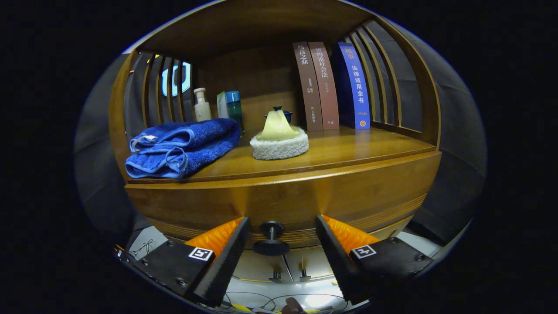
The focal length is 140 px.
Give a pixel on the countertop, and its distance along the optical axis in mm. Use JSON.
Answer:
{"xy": [348, 151], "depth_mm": 155}

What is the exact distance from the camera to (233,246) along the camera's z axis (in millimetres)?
83

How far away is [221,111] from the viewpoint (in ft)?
1.09

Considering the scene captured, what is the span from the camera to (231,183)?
0.12 metres

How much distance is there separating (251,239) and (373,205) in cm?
14.6

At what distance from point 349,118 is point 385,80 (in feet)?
0.49

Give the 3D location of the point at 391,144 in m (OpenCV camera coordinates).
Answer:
(0.157, -0.031, 0.160)

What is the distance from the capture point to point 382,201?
0.13 metres

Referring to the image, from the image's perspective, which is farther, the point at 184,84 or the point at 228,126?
the point at 184,84

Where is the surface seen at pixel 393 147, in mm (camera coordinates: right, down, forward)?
(148, -23, 146)

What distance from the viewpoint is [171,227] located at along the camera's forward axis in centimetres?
14.9

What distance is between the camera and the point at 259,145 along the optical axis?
6.24 inches

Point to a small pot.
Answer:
(287,117)

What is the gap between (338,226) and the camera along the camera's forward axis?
10.9 centimetres

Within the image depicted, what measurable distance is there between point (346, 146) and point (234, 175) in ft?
0.46

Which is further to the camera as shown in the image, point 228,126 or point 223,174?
point 228,126

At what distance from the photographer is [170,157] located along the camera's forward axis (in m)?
0.12

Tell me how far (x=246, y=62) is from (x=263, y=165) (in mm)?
453

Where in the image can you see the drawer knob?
(271, 239)

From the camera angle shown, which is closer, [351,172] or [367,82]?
[351,172]
